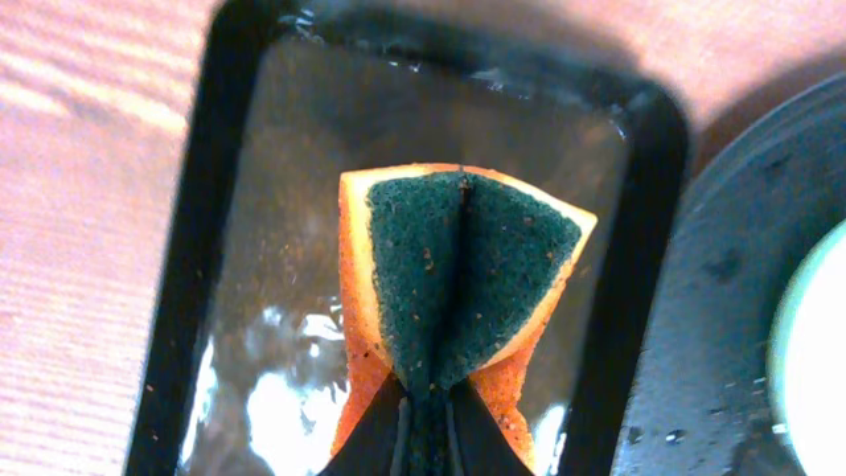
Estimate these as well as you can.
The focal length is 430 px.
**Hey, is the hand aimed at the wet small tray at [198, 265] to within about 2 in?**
No

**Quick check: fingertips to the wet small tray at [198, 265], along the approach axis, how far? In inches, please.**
3.1

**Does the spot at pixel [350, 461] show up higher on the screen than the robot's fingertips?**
No

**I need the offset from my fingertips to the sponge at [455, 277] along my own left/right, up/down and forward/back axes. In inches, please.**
right: 0.3 / up: 1.1 / forward: 0.1

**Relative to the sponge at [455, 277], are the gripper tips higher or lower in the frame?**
Lower

